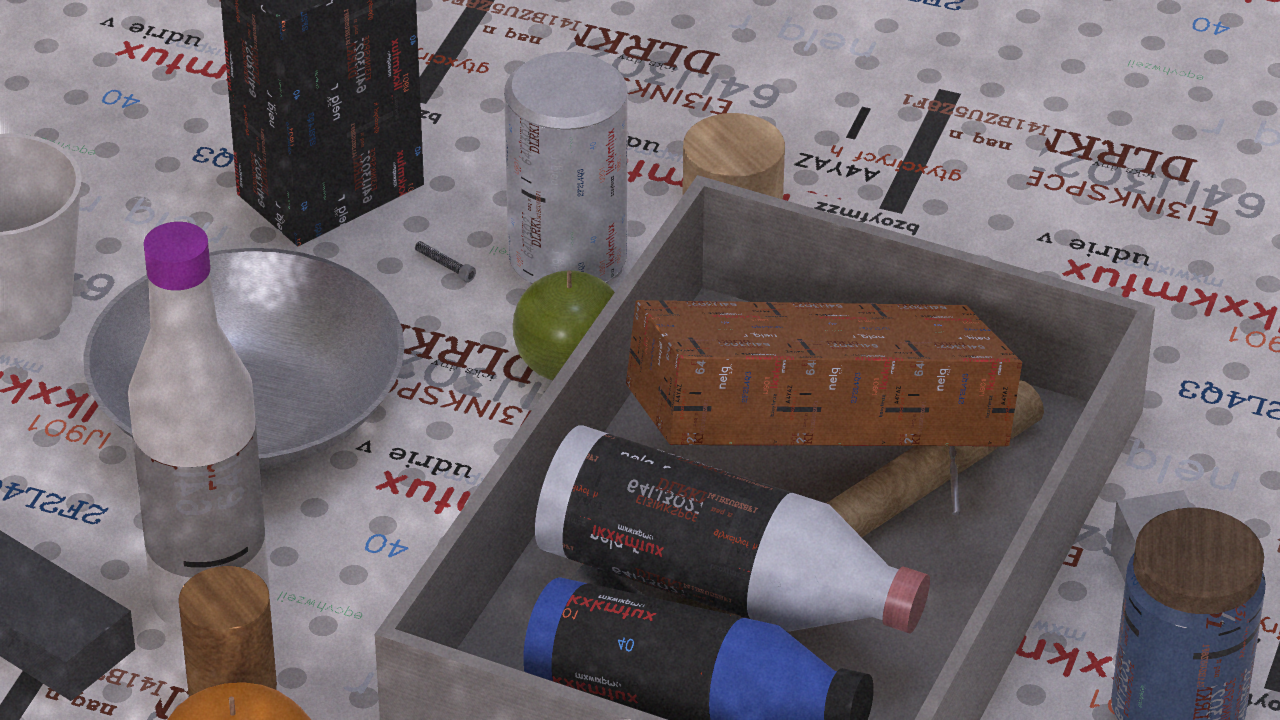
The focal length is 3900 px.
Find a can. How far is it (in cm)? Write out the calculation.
Location: (566, 166)
Edges: (566, 52), (566, 270)
Size in pixels = 270 - 52 = 218 px
Actual size ≈ 12.0 cm
Distance from the camera = focal length × actual size / size in pixels = 3900 × 12.0 / 218 = 214.7 cm
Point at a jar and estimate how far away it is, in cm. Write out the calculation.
Location: (1189, 619)
Edges: (1122, 609), (1259, 625)
Size in pixels = √((1259 - 1122)² + (625 - 609)²) = 138 px
Actual size ≈ 6.5 cm
Distance from the camera = focal length × actual size / size in pixels = 3900 × 6.5 / 138 = 183.7 cm
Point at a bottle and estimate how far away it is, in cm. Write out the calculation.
Location: (192, 428)
Edges: (132, 431), (254, 417)
Size in pixels = √((254 - 132)² + (431 - 417)²) = 123 px
Actual size ≈ 5.8 cm
Distance from the camera = focal length × actual size / size in pixels = 3900 × 5.8 / 123 = 183.9 cm
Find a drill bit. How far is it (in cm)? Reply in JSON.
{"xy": [954, 482], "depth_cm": 199.6}
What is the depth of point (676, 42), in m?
2.317
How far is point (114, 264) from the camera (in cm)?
216.3
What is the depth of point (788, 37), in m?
2.321
